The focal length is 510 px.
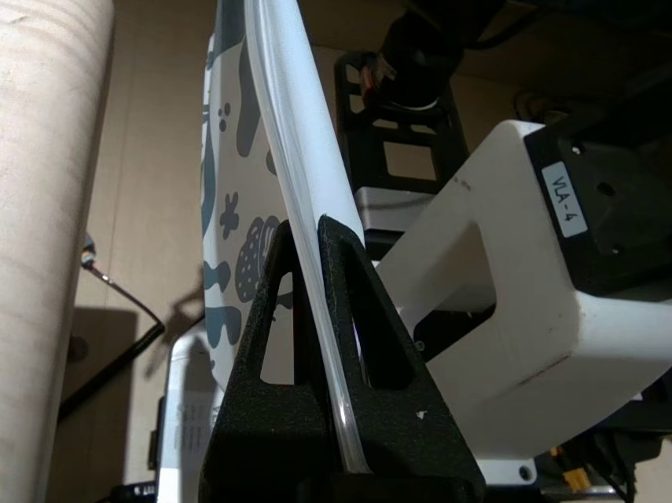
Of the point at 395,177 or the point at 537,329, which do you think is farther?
the point at 395,177

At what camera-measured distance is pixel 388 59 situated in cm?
56.1

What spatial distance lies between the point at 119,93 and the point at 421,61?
95.5 centimetres

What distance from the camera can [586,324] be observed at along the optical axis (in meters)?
0.234

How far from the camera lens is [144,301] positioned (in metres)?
0.991

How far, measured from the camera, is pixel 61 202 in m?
0.232

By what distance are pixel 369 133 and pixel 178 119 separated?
823 mm

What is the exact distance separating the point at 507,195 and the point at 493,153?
30 millimetres

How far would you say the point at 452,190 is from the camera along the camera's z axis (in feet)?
1.133

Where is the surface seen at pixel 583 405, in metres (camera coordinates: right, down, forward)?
(0.135, 0.085, 0.301)

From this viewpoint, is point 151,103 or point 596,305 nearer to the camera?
point 596,305

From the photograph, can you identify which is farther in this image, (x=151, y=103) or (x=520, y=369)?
(x=151, y=103)

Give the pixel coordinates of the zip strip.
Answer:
(300, 129)

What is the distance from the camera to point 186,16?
1432 mm

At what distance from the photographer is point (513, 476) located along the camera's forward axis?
1.425ft

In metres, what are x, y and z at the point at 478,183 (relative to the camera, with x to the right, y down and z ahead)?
(0.083, -0.041, 0.317)

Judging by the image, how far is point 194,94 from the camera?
130.2cm

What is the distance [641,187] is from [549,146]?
4.5 cm
